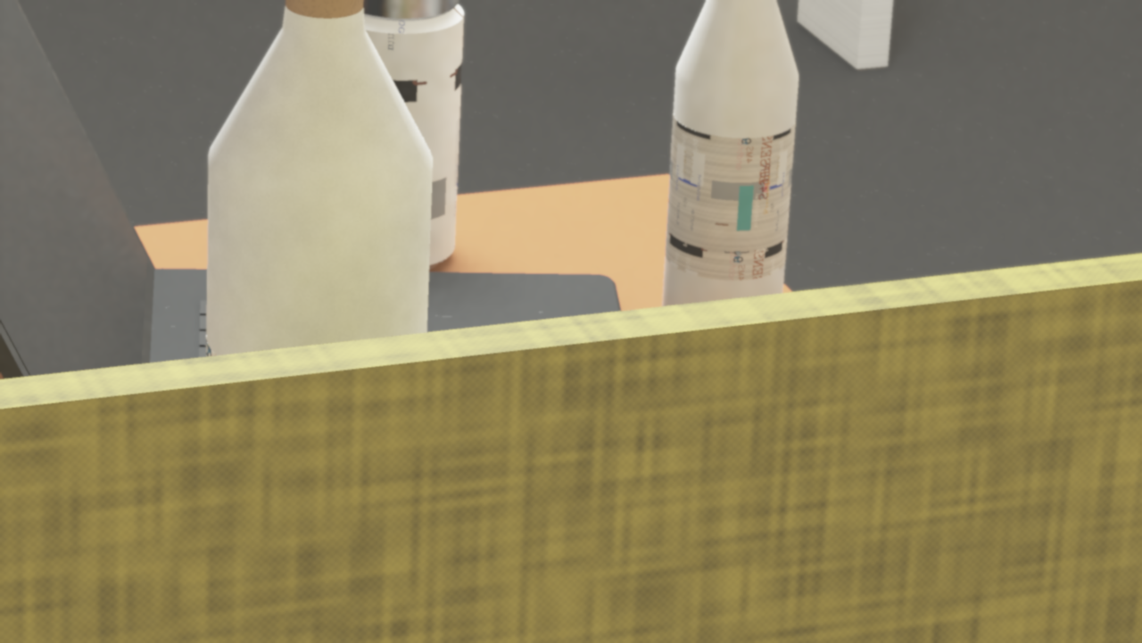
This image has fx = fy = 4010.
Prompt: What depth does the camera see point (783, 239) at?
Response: Approx. 1.99 metres.

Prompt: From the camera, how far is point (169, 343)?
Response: Approx. 1.94 metres.

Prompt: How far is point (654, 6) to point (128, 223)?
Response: Approx. 2.82 metres.

